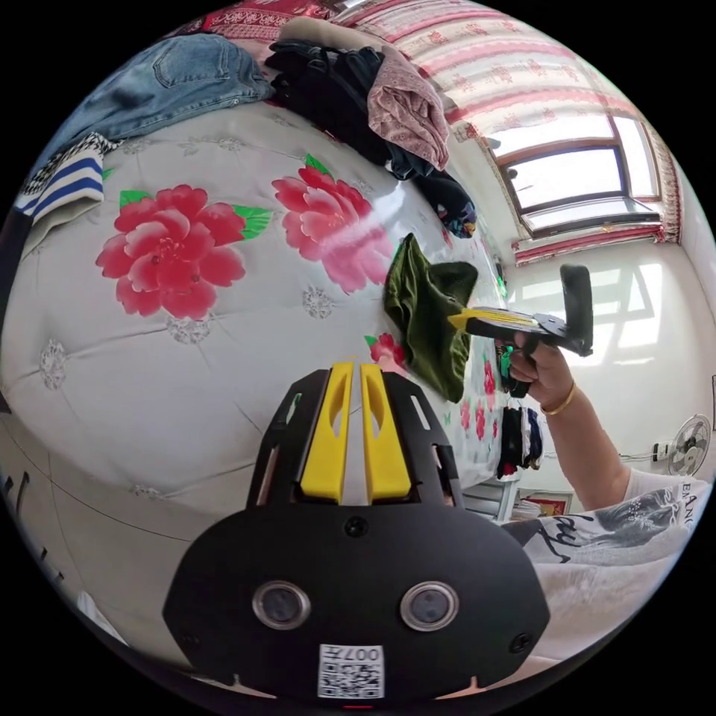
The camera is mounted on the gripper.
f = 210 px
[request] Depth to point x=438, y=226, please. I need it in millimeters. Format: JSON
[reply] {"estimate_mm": 529}
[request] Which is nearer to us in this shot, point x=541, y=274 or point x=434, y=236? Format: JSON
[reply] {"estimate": "point x=434, y=236"}
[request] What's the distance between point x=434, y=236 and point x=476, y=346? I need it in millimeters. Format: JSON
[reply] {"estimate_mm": 351}
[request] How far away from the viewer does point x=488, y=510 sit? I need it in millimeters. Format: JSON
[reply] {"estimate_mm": 1093}
